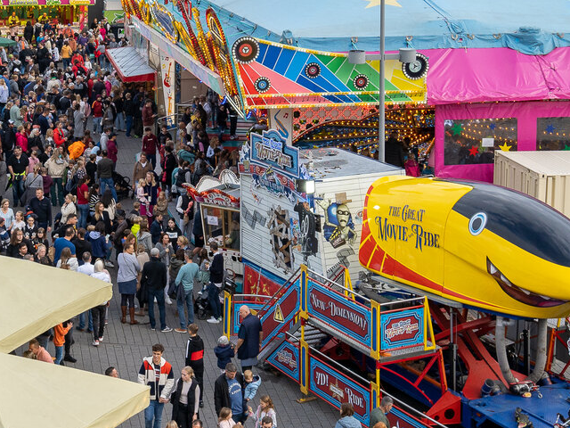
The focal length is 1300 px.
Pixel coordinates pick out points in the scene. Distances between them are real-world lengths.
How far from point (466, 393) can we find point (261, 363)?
11.9ft

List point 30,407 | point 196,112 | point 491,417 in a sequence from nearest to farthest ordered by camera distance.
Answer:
point 30,407 < point 491,417 < point 196,112

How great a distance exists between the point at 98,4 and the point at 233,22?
3712cm

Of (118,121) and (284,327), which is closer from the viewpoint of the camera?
(284,327)

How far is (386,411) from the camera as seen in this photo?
1540 cm

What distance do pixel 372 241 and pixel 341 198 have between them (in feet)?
3.24

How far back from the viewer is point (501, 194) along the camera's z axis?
14986 mm

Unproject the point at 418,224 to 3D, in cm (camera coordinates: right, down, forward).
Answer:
(155, 12, 1536)

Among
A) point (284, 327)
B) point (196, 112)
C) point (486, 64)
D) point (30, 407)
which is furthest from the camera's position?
point (196, 112)

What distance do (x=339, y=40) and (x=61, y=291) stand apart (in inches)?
343

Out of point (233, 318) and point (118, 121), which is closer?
point (233, 318)

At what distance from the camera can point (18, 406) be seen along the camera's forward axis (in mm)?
12022

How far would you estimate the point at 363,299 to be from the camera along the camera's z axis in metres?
15.6

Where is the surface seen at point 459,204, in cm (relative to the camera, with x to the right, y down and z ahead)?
(198, -11, 1502)

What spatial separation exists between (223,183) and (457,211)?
7387 millimetres

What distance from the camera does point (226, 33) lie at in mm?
23392

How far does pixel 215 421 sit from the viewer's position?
626 inches

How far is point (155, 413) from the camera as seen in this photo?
1492 cm

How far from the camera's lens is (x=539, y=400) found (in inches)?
584

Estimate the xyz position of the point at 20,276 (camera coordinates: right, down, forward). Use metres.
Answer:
(-3.27, 0.78, 15.87)

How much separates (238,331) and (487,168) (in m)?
7.00

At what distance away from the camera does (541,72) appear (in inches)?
914

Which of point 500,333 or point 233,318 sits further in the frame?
point 233,318
